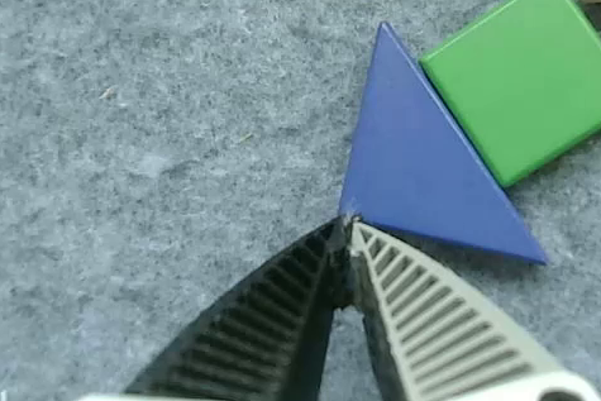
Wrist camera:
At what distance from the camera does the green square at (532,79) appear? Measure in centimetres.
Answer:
Depth: 12.3 centimetres.
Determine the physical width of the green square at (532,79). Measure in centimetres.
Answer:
Maybe 3.5 centimetres.
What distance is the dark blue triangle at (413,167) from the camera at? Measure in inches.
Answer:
It's 5.0 inches away.
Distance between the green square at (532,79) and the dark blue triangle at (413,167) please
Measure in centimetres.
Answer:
~3.2 centimetres
